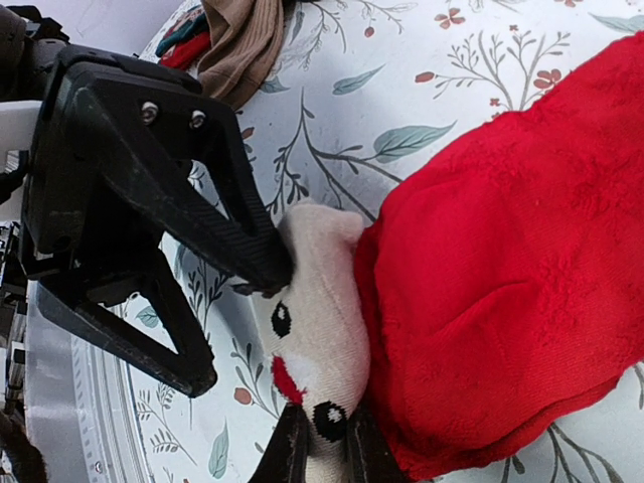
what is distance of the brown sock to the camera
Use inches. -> Approx. 8.0 inches
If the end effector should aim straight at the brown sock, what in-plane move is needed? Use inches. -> Left: 2.1 inches; up: 5.2 inches
